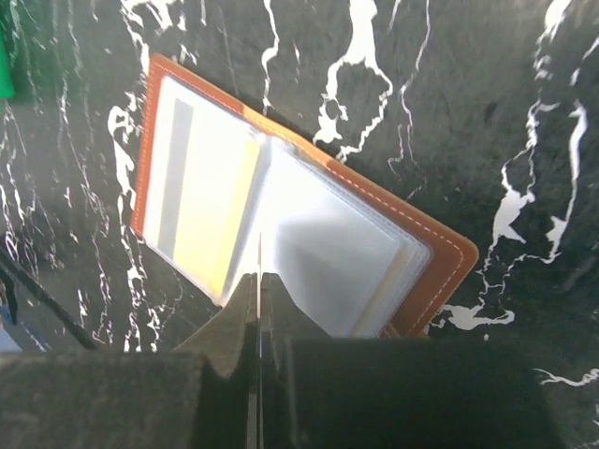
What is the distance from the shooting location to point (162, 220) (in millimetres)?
209

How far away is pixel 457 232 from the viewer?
13.5 centimetres

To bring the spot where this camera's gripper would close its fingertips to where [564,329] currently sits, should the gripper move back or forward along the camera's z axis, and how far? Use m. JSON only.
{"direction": "back", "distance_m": 0.022}

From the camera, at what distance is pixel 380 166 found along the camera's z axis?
0.142 meters

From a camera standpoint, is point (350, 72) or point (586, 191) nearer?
point (586, 191)

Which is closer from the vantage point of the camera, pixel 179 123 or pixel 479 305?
pixel 479 305

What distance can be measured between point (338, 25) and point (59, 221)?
0.272 metres

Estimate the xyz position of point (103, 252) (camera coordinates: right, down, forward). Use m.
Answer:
(-0.140, 0.020, 0.279)

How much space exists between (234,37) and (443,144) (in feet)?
0.297

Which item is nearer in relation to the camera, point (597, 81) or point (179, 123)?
point (597, 81)

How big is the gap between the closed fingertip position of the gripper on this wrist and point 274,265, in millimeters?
24

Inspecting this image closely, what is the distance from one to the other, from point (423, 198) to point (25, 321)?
0.492 metres

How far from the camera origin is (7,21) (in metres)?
0.254

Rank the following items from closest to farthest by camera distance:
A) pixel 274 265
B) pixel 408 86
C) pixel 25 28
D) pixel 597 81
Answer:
pixel 597 81 → pixel 408 86 → pixel 274 265 → pixel 25 28

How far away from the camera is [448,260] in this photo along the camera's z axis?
0.444ft

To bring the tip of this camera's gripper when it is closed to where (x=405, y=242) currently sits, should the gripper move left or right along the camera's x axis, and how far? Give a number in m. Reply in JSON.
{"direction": "right", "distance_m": 0.054}

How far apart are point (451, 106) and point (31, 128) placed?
29.3 centimetres

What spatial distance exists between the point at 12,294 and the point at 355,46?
0.487 meters

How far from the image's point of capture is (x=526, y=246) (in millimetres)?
125

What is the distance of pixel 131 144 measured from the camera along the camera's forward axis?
0.219 meters

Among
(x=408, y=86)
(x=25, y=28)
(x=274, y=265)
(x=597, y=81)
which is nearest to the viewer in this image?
(x=597, y=81)

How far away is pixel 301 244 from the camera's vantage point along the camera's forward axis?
0.519 feet

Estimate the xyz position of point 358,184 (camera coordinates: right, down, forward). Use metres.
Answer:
(0.020, -0.014, 0.144)

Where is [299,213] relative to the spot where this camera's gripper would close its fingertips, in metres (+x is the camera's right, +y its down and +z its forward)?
(0.020, -0.023, 0.007)

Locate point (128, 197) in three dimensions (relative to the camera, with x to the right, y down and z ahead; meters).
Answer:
(-0.103, -0.016, 0.238)

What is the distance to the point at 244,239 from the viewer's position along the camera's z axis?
176 millimetres
